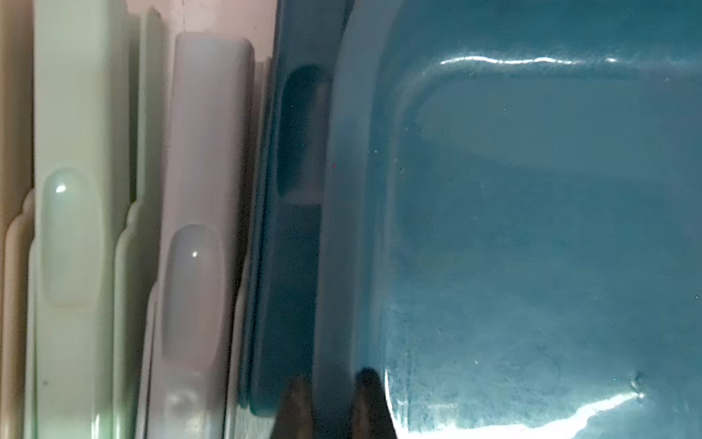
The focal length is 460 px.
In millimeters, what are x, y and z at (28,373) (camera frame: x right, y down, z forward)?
(-85, 37, 119)

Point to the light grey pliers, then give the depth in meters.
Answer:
[204,171], 0.117 meters

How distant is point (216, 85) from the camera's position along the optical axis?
4.52 inches

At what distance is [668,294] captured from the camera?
0.536 feet

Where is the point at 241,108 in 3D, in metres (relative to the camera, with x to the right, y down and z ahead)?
(-0.030, -0.028, 0.119)

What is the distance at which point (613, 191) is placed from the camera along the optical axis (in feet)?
0.516

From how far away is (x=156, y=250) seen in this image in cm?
13.2

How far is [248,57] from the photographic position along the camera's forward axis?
0.119 m

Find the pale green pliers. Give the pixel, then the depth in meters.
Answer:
(79, 140), 0.110 meters

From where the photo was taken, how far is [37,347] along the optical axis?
0.118 metres

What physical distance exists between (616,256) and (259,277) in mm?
116

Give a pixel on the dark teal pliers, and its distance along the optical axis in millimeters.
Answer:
(299, 28), 115 millimeters

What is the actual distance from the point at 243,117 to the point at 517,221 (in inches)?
3.62

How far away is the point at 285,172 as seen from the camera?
0.120 m

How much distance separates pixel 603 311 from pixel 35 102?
18.0 centimetres

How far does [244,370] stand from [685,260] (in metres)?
0.145

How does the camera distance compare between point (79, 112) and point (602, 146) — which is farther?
point (602, 146)

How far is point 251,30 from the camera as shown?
14.4 cm

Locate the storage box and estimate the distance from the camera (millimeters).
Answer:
(650, 171), 159 millimeters

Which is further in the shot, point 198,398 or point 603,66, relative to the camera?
point 603,66
